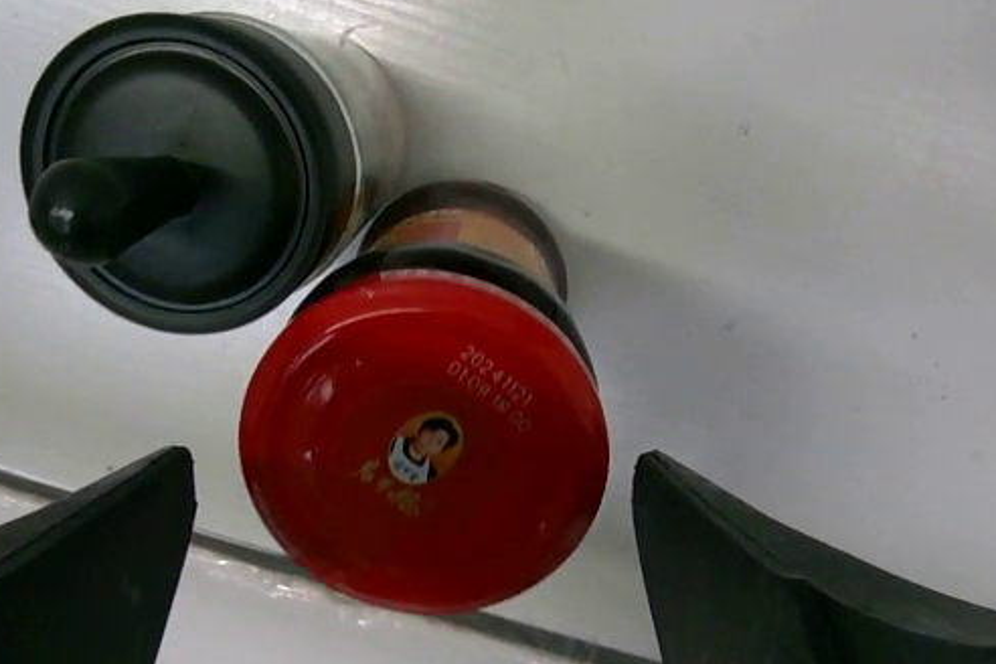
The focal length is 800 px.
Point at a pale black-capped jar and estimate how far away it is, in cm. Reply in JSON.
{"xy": [191, 171], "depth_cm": 14.6}
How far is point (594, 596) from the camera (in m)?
0.306
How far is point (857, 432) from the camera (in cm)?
27.3
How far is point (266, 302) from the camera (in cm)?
15.8
